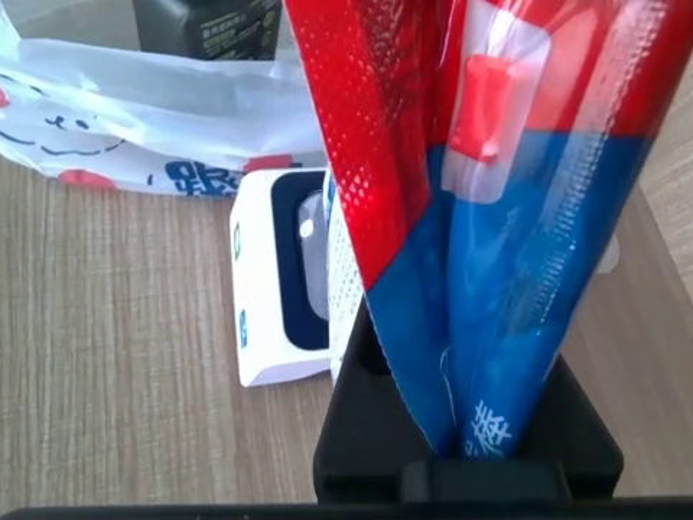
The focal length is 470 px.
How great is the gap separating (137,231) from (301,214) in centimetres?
9.1

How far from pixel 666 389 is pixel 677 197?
14.3cm

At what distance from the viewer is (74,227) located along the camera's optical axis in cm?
23.5

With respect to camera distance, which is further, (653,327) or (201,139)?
(653,327)

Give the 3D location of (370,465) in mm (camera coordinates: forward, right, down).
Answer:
(64, 3, 28)

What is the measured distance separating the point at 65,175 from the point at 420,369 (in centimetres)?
23.5

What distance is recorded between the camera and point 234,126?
197mm

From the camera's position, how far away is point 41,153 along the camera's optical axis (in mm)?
231

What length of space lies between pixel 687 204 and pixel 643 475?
7.66 inches

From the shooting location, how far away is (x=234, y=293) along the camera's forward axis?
231mm

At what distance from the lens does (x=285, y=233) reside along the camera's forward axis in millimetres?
200

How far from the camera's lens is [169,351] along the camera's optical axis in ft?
0.738

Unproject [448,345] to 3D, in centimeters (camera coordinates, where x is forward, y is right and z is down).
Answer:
(6.5, 1.4, 1.2)

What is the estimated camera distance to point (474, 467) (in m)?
0.059

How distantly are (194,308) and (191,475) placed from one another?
7.5cm

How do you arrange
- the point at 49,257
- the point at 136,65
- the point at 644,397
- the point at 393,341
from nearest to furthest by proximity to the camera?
the point at 393,341, the point at 136,65, the point at 49,257, the point at 644,397

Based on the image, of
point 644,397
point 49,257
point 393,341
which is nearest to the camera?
point 393,341

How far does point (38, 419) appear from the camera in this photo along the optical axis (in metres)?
0.203

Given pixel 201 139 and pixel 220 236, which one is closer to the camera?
pixel 201 139

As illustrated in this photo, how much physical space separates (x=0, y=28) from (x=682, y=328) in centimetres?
40.6

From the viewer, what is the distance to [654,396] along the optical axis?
28.5 cm

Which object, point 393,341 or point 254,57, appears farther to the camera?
point 254,57

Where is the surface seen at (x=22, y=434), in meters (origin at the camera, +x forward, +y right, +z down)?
(0.200, -0.129, 0.070)
